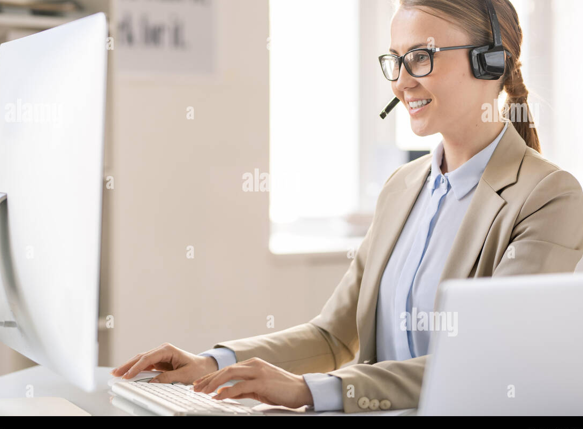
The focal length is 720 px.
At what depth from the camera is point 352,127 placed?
340 cm

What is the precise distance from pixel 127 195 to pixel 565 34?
2470 millimetres

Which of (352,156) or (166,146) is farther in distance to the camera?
(352,156)

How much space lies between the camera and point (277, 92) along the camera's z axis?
10.5ft

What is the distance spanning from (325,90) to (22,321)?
2.48m

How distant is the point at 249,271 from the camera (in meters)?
3.03

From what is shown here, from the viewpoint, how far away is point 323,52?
130 inches

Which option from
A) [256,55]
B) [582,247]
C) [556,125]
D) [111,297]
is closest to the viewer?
[582,247]

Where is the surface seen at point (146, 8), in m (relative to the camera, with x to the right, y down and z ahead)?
(-0.57, -0.81, 2.82)

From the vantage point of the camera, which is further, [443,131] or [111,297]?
[111,297]

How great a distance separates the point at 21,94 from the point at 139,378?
496 mm

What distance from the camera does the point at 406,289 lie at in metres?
1.40

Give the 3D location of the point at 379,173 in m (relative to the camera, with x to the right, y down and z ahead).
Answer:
(0.42, -0.19, 3.44)

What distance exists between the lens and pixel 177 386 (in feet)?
3.76

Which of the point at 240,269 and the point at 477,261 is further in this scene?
the point at 240,269

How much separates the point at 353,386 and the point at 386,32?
101 inches

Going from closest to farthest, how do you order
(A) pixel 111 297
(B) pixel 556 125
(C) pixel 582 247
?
1. (C) pixel 582 247
2. (A) pixel 111 297
3. (B) pixel 556 125

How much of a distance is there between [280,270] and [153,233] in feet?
1.91

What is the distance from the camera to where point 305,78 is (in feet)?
10.7

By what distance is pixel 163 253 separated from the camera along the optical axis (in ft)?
9.36

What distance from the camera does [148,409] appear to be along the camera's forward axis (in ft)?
3.38

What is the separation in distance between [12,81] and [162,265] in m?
1.85

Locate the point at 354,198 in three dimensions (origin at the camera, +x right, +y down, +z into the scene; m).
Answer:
(0.30, -0.07, 3.43)
